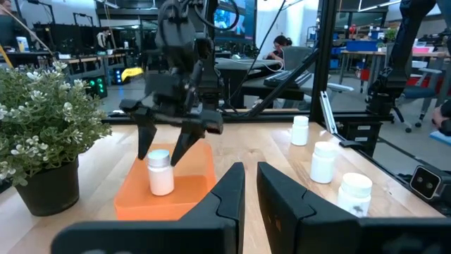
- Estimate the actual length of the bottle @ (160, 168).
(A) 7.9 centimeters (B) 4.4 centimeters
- (A)
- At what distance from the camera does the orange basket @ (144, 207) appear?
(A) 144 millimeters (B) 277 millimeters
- (B)
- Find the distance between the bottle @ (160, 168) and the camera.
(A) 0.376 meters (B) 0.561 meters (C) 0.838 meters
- (A)
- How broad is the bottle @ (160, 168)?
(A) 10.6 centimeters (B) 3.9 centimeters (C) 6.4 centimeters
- (B)
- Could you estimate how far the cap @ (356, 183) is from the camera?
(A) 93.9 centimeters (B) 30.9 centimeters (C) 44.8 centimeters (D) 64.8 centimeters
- (B)
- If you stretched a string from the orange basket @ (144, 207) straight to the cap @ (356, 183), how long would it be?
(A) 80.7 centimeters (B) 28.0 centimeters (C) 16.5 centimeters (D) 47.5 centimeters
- (B)
